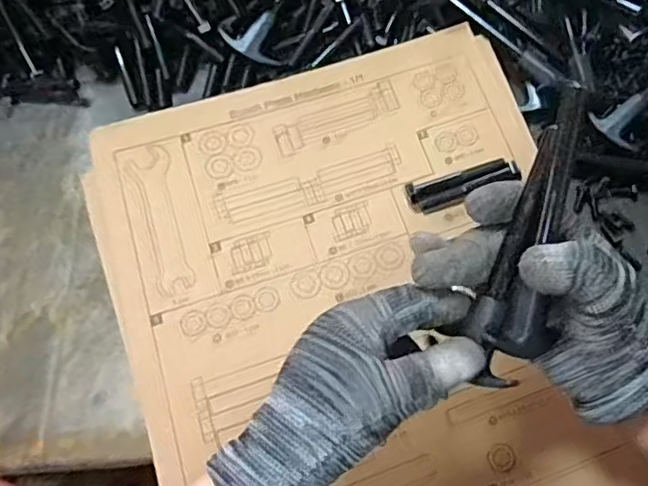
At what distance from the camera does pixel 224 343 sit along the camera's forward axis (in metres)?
0.422

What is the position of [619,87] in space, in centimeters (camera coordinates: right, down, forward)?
(24.2, -12.8, 47.1)

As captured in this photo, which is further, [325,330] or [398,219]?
[398,219]

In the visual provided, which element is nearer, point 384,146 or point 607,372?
point 607,372

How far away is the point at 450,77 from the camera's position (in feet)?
1.570

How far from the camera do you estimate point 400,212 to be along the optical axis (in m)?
0.442

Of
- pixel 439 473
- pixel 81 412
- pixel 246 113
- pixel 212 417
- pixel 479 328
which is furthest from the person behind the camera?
pixel 246 113

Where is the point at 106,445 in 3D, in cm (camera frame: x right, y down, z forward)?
(-13.6, 13.3, 43.8)

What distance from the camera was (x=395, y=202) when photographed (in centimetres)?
44.6

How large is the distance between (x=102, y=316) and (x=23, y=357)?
0.054m

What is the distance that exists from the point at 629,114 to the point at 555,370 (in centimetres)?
25.2

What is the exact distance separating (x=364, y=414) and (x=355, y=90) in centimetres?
29.4

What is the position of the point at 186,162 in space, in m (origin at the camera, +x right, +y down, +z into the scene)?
(-0.094, -0.058, 0.483)

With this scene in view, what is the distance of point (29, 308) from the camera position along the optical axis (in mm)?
482

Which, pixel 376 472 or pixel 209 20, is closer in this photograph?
pixel 376 472

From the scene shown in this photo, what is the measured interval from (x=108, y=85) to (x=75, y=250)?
142 millimetres

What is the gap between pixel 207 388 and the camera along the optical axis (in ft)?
1.349

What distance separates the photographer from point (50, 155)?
0.529m

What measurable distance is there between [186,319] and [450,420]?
0.185m

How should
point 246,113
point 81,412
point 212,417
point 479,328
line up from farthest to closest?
point 246,113 → point 81,412 → point 212,417 → point 479,328

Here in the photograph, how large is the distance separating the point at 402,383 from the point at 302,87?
0.296m

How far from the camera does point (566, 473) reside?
34.9 cm

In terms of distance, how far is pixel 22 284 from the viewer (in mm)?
492
